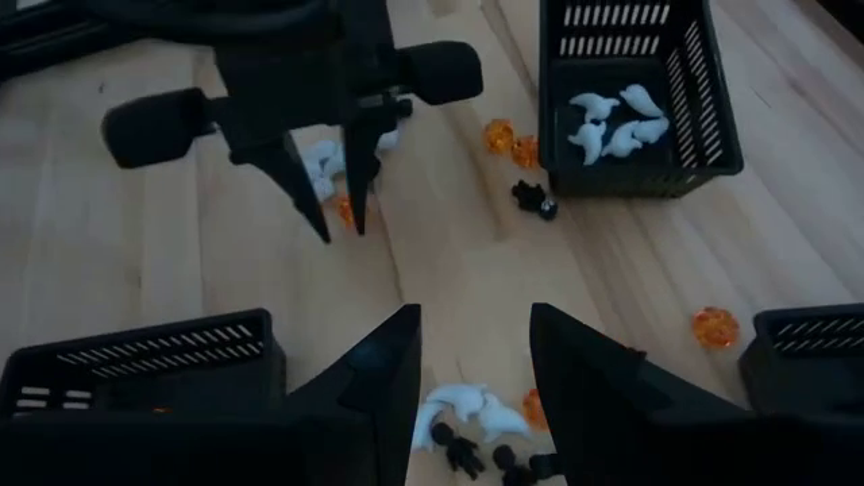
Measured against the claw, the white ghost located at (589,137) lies right.
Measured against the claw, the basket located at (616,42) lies right.
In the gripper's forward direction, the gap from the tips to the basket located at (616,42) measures 281 millimetres.
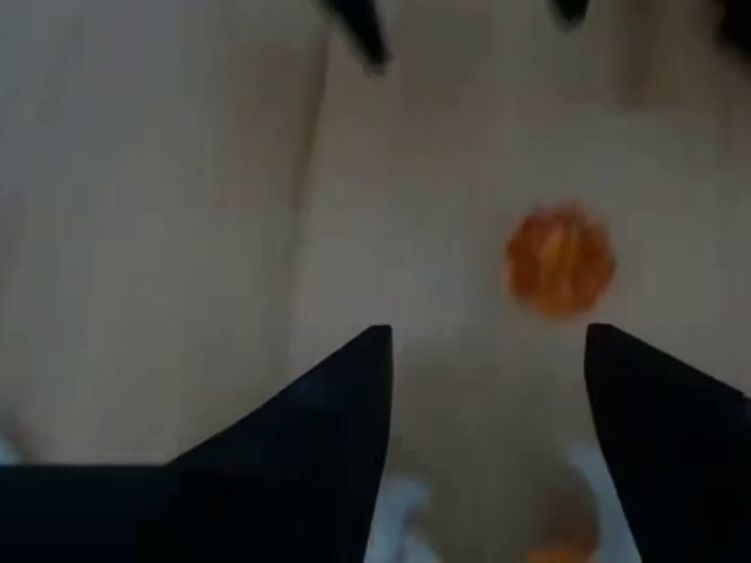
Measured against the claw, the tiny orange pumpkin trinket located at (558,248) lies right.
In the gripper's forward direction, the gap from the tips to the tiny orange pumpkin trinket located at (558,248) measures 21 millimetres.
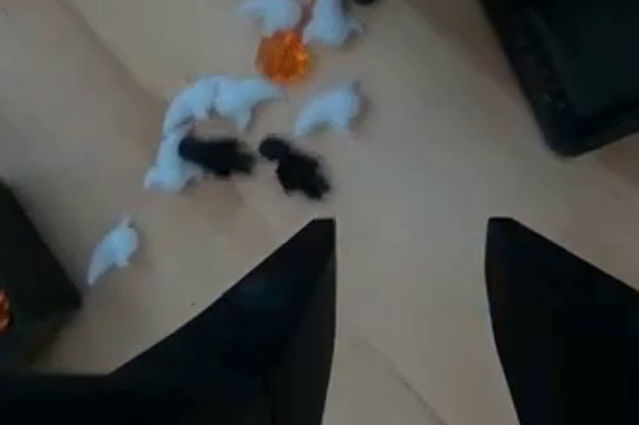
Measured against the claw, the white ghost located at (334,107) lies left.
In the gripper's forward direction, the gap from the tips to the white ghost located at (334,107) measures 156 millimetres.
